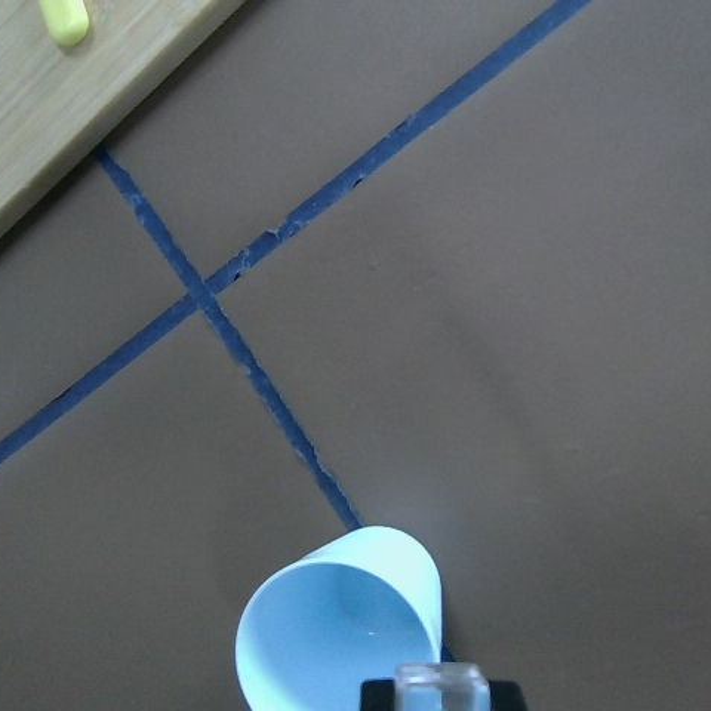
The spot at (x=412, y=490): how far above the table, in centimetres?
It's 0.0 cm up.
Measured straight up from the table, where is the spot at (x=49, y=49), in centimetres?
It's 1.6 cm up.
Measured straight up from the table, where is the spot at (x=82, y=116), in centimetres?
Its height is 1.5 cm.
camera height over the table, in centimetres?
The camera is at 32.0 cm.
